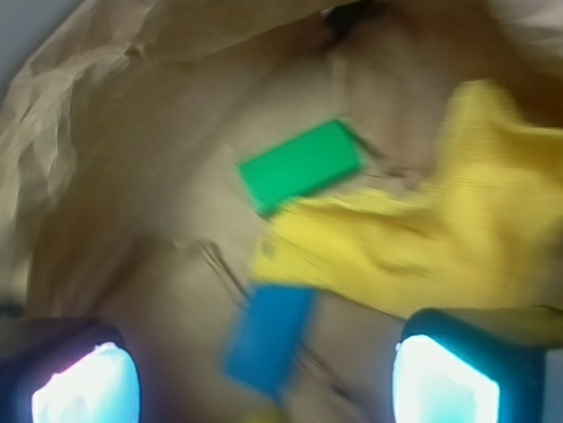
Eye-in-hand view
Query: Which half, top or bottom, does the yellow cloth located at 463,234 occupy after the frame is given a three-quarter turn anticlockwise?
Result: bottom
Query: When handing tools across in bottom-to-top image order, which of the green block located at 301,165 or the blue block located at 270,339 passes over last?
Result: the green block
